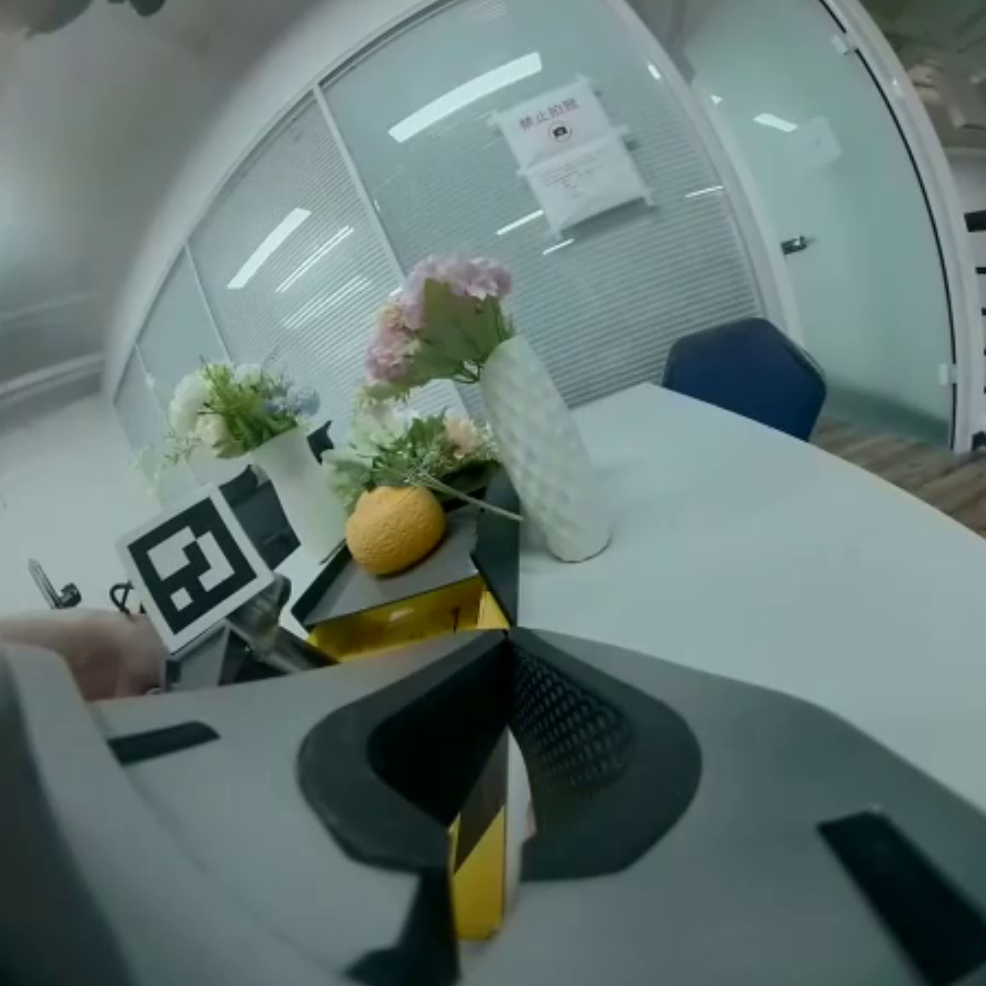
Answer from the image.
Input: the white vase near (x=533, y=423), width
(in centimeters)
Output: About 6.5 cm.
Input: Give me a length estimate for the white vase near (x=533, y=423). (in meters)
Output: It comes to about 0.200 m.
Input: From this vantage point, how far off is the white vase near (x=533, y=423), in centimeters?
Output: Maybe 25.6 cm.
